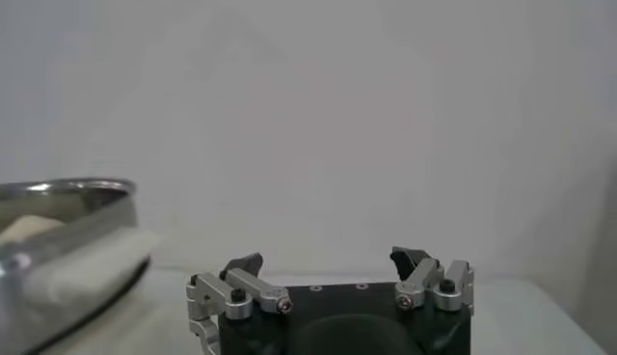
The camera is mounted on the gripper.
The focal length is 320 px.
1. Estimate depth: the surface at column 488, row 282. In inches, please. Return JSON.
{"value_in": 20.6}
2. Quick one: the surface at column 119, row 189 or the surface at column 14, row 269, which is farther out from the camera? Return JSON.
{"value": "surface at column 119, row 189"}
3. What's the distance to the surface at column 402, row 151 from the camera position in inches? Return JSON.
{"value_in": 19.7}
4. How much more distant from the viewpoint is the surface at column 265, row 243 than the surface at column 549, row 95 in inches? Return JSON.
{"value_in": 5.7}
